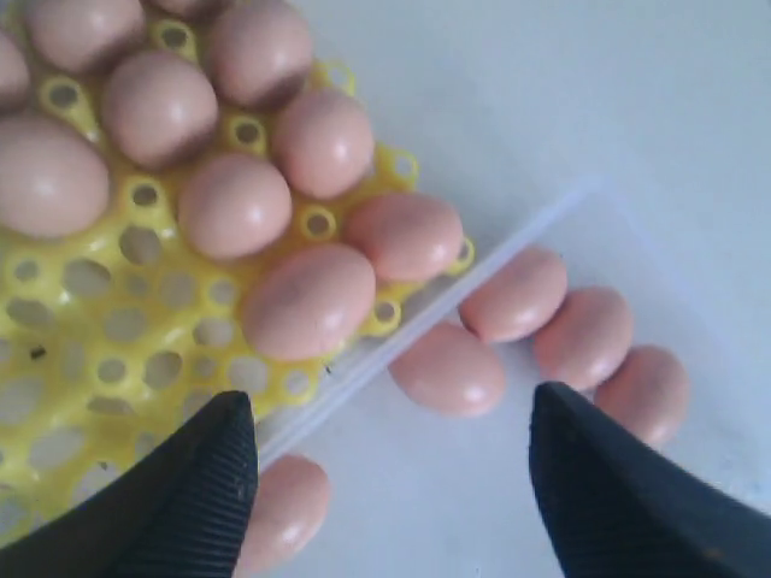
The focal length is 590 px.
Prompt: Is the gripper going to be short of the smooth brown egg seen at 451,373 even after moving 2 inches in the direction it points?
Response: Yes.

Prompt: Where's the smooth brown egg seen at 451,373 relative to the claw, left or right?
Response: Right.

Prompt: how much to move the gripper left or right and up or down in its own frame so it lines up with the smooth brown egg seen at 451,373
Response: Right: 1.2 inches / down: 2.4 inches.

